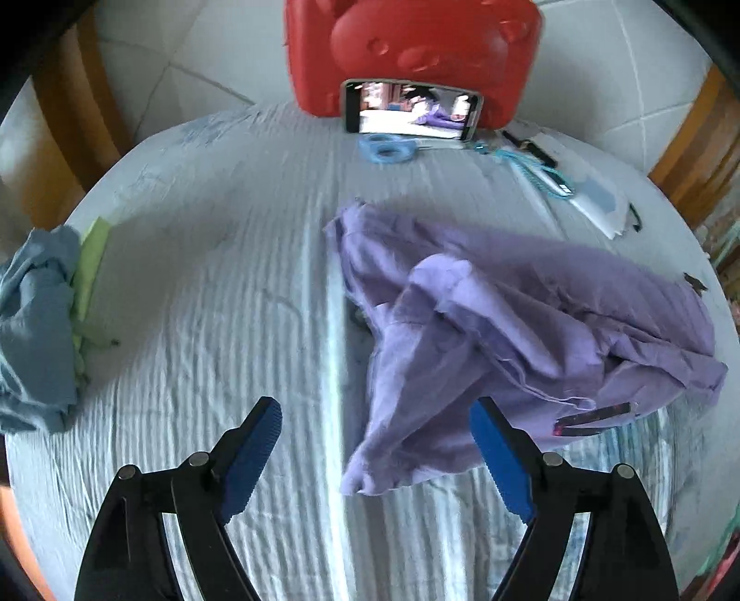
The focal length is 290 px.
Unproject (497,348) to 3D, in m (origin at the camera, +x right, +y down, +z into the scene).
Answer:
(0.077, 0.018, 0.165)

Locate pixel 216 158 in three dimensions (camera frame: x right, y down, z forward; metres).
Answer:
(-0.199, -0.204, 0.278)

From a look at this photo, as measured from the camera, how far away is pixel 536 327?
0.171 meters

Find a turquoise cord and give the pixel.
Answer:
(537, 174)

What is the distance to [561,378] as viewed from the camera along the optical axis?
16.6 centimetres

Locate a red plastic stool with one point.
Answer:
(412, 46)

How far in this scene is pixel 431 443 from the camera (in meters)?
0.151

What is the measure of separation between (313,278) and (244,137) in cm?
26.9

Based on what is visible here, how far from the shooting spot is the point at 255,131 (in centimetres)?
30.7

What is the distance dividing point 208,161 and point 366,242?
263 millimetres

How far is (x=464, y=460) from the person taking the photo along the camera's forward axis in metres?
0.150

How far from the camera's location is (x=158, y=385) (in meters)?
0.161

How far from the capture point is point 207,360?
0.173 m

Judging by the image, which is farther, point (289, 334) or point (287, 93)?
point (287, 93)

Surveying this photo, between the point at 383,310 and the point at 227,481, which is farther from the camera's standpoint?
the point at 383,310

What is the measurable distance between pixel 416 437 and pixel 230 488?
0.111 metres

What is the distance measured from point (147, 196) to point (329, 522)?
15.53 inches

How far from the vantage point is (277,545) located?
0.412ft

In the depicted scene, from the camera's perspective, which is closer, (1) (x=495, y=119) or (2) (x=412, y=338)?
(2) (x=412, y=338)
